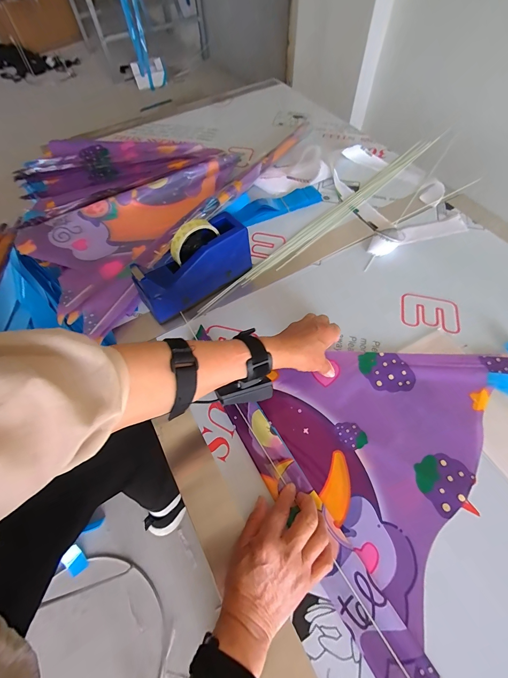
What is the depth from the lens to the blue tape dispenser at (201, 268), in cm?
51.4
